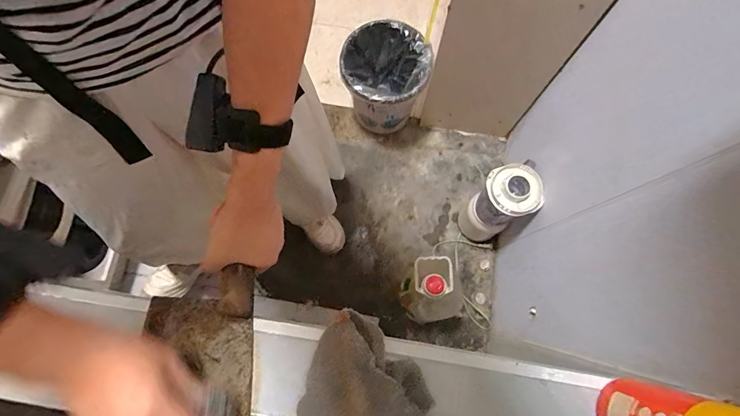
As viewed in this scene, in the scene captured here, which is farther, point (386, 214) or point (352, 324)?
point (386, 214)

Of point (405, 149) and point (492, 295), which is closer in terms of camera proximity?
point (492, 295)

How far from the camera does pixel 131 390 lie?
0.290 meters

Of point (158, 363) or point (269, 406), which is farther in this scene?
point (269, 406)

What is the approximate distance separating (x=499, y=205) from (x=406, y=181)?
1.460 ft

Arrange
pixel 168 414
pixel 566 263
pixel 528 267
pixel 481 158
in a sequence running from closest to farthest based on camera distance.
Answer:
pixel 168 414 < pixel 566 263 < pixel 528 267 < pixel 481 158

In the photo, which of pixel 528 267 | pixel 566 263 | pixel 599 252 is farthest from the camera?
pixel 528 267

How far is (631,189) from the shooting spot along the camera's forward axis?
2.215ft

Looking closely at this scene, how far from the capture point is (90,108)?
1.285 feet

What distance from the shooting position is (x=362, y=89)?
99.5 cm

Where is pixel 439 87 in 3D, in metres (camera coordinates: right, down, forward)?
(0.230, -0.399, 1.238)

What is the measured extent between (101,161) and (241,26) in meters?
0.324

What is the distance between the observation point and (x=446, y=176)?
48.72 inches

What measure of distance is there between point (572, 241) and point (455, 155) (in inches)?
19.57

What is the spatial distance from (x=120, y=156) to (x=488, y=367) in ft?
1.680

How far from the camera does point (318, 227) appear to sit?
1.119 metres

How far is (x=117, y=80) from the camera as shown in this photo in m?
0.379

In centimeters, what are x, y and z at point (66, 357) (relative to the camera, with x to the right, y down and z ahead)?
(-22.5, 11.1, 27.7)

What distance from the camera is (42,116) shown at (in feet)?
1.292

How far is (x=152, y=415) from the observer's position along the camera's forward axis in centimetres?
28.9

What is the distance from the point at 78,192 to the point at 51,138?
0.361 ft

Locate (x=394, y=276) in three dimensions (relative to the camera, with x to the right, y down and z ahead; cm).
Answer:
(7.5, 21.1, 114.3)

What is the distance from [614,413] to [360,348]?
23.2cm
